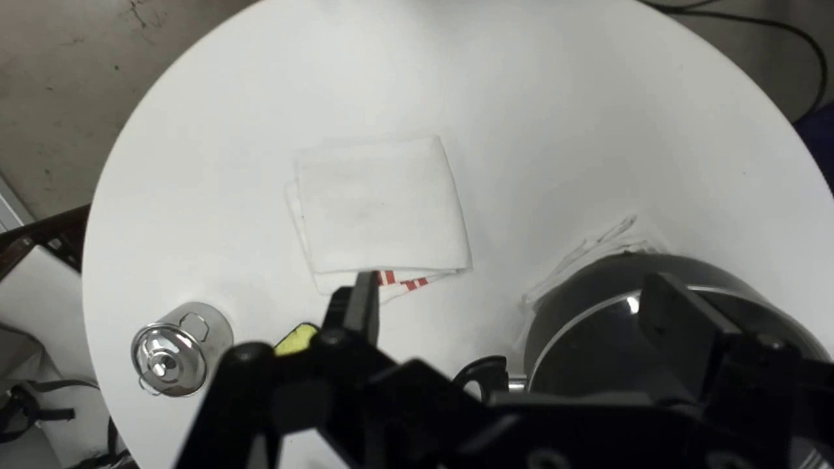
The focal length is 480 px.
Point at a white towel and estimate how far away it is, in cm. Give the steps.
Position in the image: (372, 194)
Endpoints: (299, 236), (456, 199)
Apparent size = sqrt((456 - 299)**2 + (236 - 199)**2) = 161 px
Physical size ~ 18.6 cm
Distance from the camera = focal length * physical size / apparent size = 480 * 18.6 / 161 = 55.5 cm
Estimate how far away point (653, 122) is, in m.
0.456
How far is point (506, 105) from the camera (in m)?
0.472
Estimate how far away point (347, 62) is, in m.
0.486
